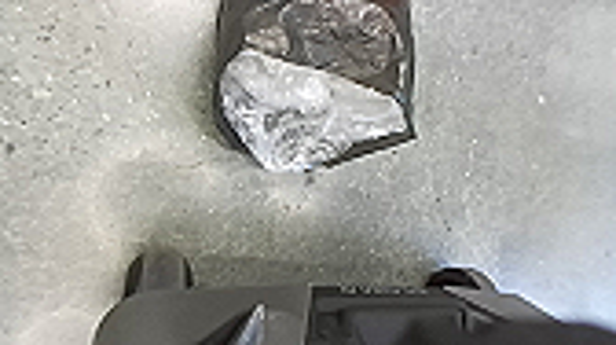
Input: Give me the range from the camera to the surface at (562, 280). In centimetres, please.
Output: 99.5 cm.
Input: Find the depth of the surface at (56, 178). In centimetres, please.
Output: 45.4 cm.
Input: Compute the depth of the surface at (606, 67) in camera coordinates. In centimetres, please.
Output: 103.9 cm.
Input: What depth does the camera see the surface at (394, 277) at (centimetres)?
Output: 69.8 cm.
Input: What is the Euclidean distance between the surface at (562, 280) and the surface at (247, 236) (centimetres)?
Output: 99.4 cm.
